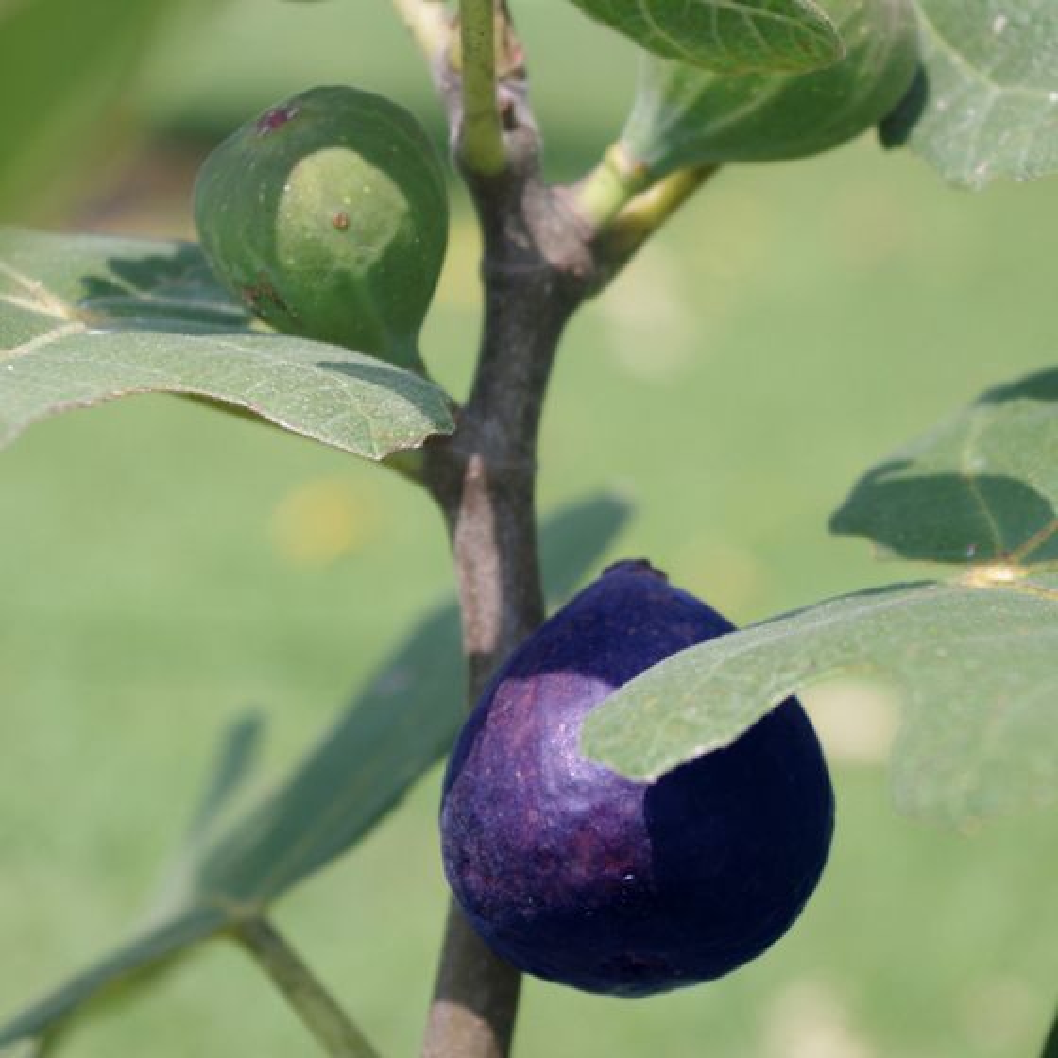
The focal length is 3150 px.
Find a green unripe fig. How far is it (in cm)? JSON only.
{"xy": [327, 220], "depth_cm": 38.5}
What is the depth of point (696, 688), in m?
0.336
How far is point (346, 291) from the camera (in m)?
0.390
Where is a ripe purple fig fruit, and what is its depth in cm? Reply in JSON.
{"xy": [618, 834], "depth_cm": 36.3}
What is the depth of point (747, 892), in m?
0.367
